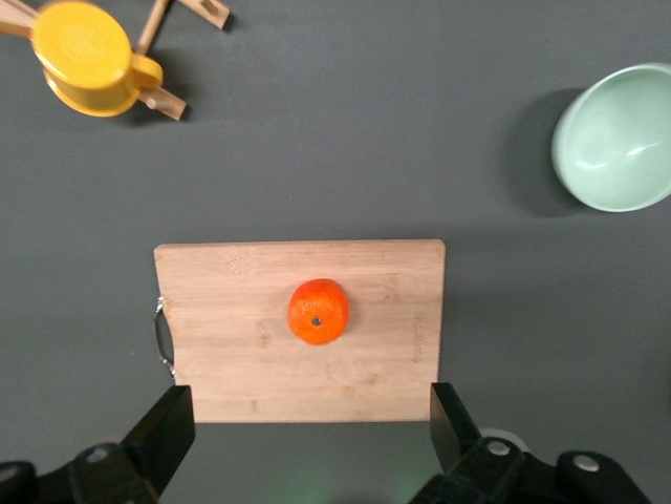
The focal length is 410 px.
The estimated depth of the orange at [318, 311] from the camera is 42.2 centimetres.
The estimated depth of the spot at [310, 436] from the camera is 55.1 centimetres.
The estimated depth of the spot at [489, 18] from the camera is 40.3 centimetres.
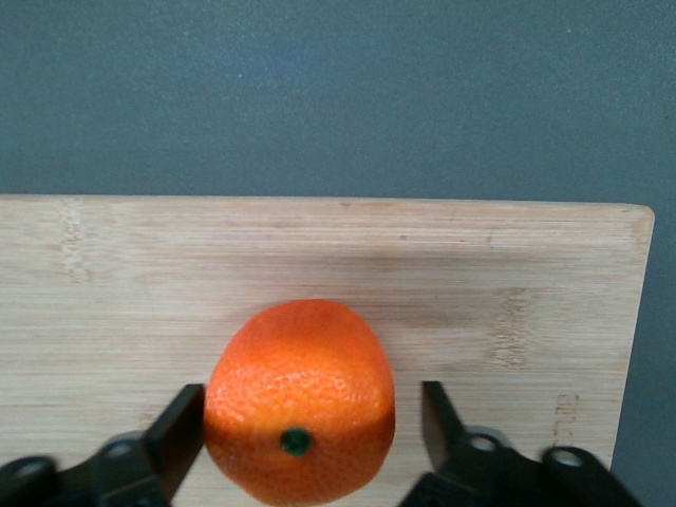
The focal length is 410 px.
The estimated depth of the spot at [146, 54] from the camera is 16.4 centimetres.
The estimated depth of the spot at [641, 274] from the camera is 17.1 centimetres.
The estimated depth of the orange at [300, 399] from the camera is 11.8 centimetres.
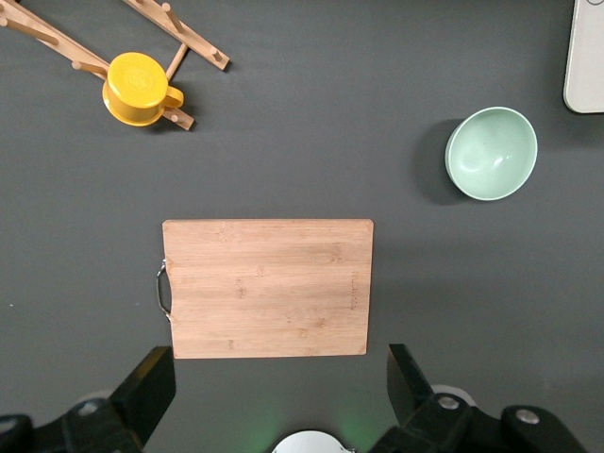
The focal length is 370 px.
The estimated depth of the cutting board at [268, 288] from the camera is 60.3 centimetres.
The estimated depth of the spot at [490, 27] from the camera is 54.4 centimetres.
The estimated depth of the spot at [570, 135] from the camera is 58.8 centimetres.
